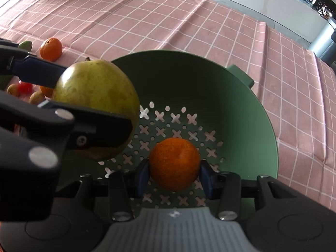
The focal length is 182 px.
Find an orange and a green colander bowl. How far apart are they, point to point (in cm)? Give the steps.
Orange: at (175, 162), depth ≈ 12.6 cm
Green colander bowl: at (239, 103), depth ≈ 18.0 cm
Offset across the image ≈ 8.1 cm
Depth offset = 18.0 − 12.6 = 5.4 cm
Total distance = √(offset across the image² + depth offset²) = √(8.1² + 5.4²) = 9.7 cm
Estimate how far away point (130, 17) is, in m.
0.33
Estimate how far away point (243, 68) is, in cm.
29.5
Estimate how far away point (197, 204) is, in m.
0.19
